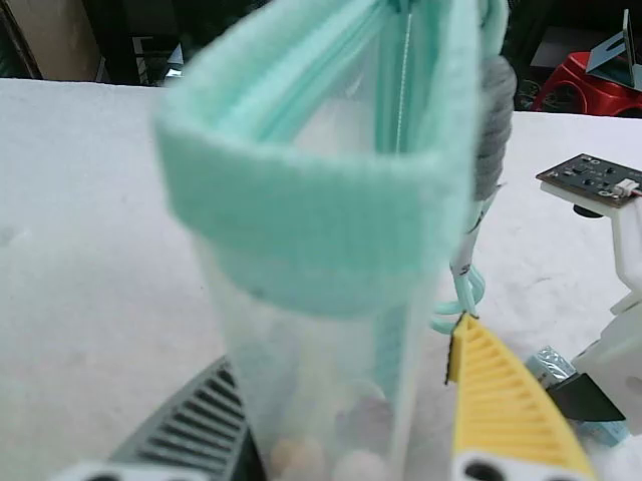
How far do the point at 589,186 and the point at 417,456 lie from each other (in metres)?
0.15

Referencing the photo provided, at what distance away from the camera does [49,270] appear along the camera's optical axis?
10.84 inches

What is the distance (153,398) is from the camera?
0.753 feet

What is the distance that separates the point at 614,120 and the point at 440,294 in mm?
378

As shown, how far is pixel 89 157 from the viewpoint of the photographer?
35.1 cm

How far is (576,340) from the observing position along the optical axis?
11.52 inches

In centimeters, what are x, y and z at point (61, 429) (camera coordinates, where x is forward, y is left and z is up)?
(21.4, 12.2, -8.8)

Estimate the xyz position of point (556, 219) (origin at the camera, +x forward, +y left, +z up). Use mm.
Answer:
(379, -196, 18)

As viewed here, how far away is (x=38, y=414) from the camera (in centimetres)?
21.7

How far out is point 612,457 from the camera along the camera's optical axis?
23.9 centimetres

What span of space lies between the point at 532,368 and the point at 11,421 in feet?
0.90

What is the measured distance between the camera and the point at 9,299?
25.8cm

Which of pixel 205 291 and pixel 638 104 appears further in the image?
pixel 638 104

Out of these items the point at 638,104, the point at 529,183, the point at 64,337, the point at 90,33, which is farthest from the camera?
the point at 90,33

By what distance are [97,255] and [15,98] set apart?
205mm

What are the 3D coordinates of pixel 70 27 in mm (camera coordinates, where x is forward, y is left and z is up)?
(1009, 558, 478)

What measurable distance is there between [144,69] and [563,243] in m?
1.32

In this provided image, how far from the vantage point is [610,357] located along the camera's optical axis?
20.0 centimetres

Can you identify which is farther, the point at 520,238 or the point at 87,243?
the point at 520,238

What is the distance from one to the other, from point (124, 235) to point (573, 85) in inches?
31.97

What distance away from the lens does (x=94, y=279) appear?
0.28 m

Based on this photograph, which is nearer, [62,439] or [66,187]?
[62,439]

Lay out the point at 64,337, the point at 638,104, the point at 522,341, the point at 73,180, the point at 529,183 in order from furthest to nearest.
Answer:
the point at 638,104 → the point at 529,183 → the point at 73,180 → the point at 522,341 → the point at 64,337
